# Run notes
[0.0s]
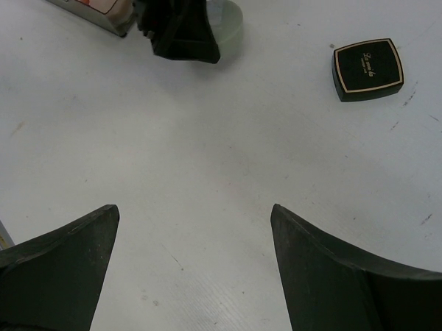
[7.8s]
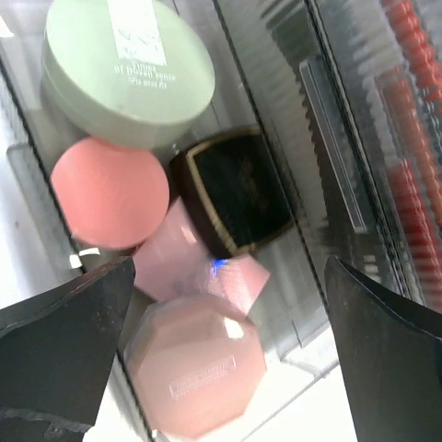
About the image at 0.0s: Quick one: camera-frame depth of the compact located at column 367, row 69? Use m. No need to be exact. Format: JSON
{"answer_m": 0.32}
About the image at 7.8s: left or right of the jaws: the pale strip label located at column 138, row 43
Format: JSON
{"answer": "left"}
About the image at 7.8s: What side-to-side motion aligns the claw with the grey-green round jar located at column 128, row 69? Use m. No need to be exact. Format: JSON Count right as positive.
{"right_m": -0.04}
